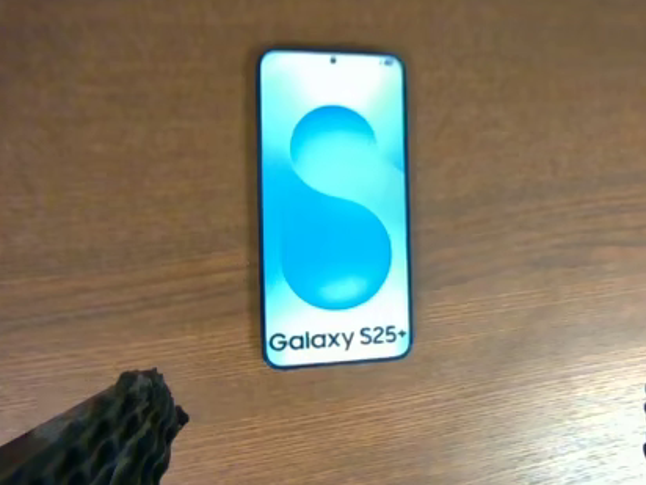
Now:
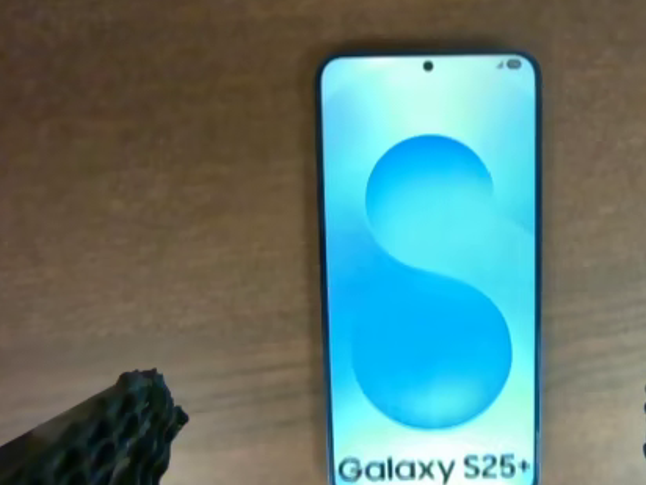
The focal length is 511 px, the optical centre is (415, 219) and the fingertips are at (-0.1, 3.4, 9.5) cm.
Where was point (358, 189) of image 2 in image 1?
[285, 139]
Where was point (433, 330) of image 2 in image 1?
[338, 239]
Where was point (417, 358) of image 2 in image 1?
[327, 259]
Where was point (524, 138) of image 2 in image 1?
[396, 110]
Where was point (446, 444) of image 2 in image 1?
[346, 320]
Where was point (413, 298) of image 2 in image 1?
[324, 216]
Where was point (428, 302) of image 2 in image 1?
[334, 219]
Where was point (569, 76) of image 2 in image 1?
[425, 75]
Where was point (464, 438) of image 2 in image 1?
[360, 315]
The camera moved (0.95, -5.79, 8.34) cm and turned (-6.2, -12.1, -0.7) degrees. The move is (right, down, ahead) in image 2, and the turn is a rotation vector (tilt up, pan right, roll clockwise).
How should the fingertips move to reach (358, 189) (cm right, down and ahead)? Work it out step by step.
Same point in image 1: (285, 139)
Lens distortion: small
Corrected for the turn = (285, 139) rotated by (6.2, 12.1, 0.7) degrees = (395, 83)
Disparity in y = 83 - 189 = -106 px
Pixels from centre = 83 - 219 = -136 px
Depth = (focal length * move down - pixels from centre * move ahead) / disparity = (511 * (-5.79) - (-136) * 8.34) / (-106) = (-2958.69 - (-1134.24)) / (-106) = -1824.45 / (-106) = 17.2 cm
Right of the camera = (x - centre x) * depth / focal length = (358 - 415) * 17.2 / 511 = -1.9 cm
Down from the camera = (y - centre y) * depth / focal length = (189 - 219) * 17.2 / 511 = -1.0 cm
From the fingertips = (right, down, depth) - fingertips = (-1.9, -1.0, 17.2) - (-0.1, 3.4, 9.5) = (-1.8, -4.4, 7.7) cm
Between the fingers? no
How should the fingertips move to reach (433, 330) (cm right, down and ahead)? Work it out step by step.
Same point in image 1: (338, 239)
Lens distortion: small
Corrected for the turn = (338, 239) rotated by (6.2, 12.1, 0.7) degrees = (447, 183)
Disparity in y = 183 - 330 = -147 px
Pixels from centre = 183 - 219 = -36 px
Depth = (focal length * move down - pixels from centre * move ahead) / disparity = (511 * (-5.79) - (-36) * 8.34) / (-147) = (-2958.69 - (-300.24)) / (-147) = -2658.45 / (-147) = 18.1 cm
Right of the camera = (x - centre x) * depth / focal length = (433 - 415) * 18.1 / 511 = 0.6 cm
Down from the camera = (y - centre y) * depth / focal length = (330 - 219) * 18.1 / 511 = 3.9 cm
From the fingertips = (right, down, depth) - fingertips = (0.6, 3.9, 18.1) - (-0.1, 3.4, 9.5) = (0.7, 0.5, 8.6) cm
Between the fingers? no
